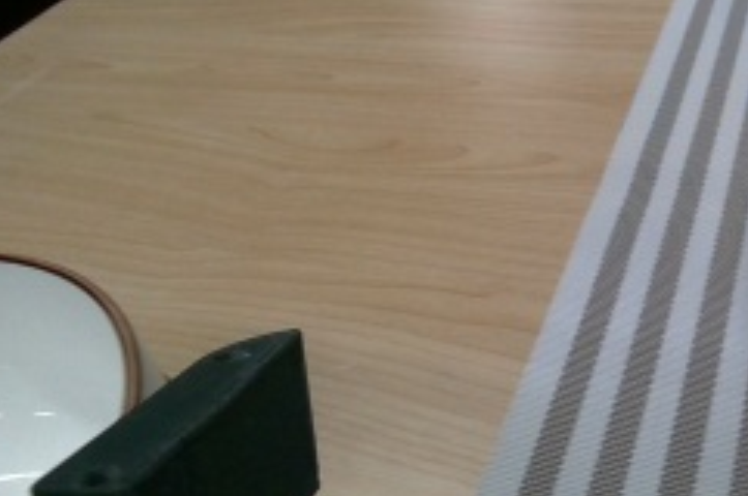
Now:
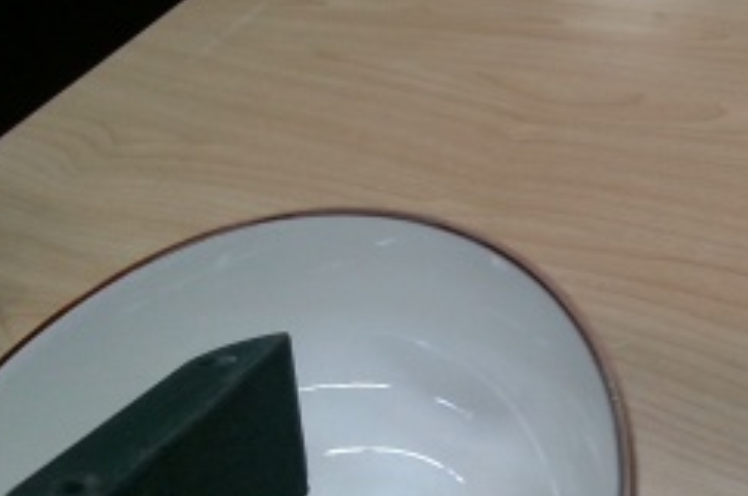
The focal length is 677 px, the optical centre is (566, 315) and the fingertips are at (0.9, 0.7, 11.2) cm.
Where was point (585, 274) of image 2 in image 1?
[323, 305]
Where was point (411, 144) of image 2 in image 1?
[177, 197]
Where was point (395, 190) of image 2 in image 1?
[158, 242]
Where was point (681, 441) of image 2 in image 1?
[391, 447]
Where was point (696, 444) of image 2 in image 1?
[404, 449]
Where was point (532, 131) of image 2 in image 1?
[293, 179]
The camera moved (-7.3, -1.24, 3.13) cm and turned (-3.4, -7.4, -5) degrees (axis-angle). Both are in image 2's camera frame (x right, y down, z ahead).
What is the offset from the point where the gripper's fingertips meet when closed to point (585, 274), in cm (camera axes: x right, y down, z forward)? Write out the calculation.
In image 1: (323, 305)
Lens distortion: small
Corrected for the turn = (323, 305) rotated by (3.4, 7.4, 5) degrees = (421, 249)
Disparity in x = 421 - 585 = -164 px
Pixels from centre = 421 - 566 = -145 px
Depth = (focal length * move right - pixels from centre * move ahead) / disparity = (677 * (-7.3) - (-145) * 3.13) / (-164) = (-4942.1 - (-453.85)) / (-164) = -4488.25 / (-164) = 27.4 cm
Right of the camera = (x - centre x) * depth / focal length = (585 - 566) * 27.4 / 677 = 0.8 cm
Down from the camera = (y - centre y) * depth / focal length = (274 - 315) * 27.4 / 677 = -1.7 cm
From the fingertips = (right, down, depth) - fingertips = (0.8, -1.7, 27.4) - (0.9, 0.7, 11.2) = (-0.1, -2.4, 16.2) cm
Is that point where the fingertips would close? no
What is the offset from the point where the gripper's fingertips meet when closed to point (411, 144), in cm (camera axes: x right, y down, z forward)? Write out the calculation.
In image 1: (177, 197)
Lens distortion: small
Corrected for the turn = (177, 197) rotated by (3.4, 7.4, 5) degrees = (294, 135)
Disparity in x = 294 - 411 = -117 px
Pixels from centre = 294 - 566 = -272 px
Depth = (focal length * move right - pixels from centre * move ahead) / disparity = (677 * (-7.3) - (-272) * 3.13) / (-117) = (-4942.1 - (-851.36)) / (-117) = -4090.74 / (-117) = 35.0 cm
Right of the camera = (x - centre x) * depth / focal length = (411 - 566) * 35.0 / 677 = -8.0 cm
Down from the camera = (y - centre y) * depth / focal length = (144 - 315) * 35.0 / 677 = -8.8 cm
From the fingertips = (right, down, depth) - fingertips = (-8.0, -8.8, 35.0) - (0.9, 0.7, 11.2) = (-8.9, -9.5, 23.8) cm
Is that point where the fingertips would close? no
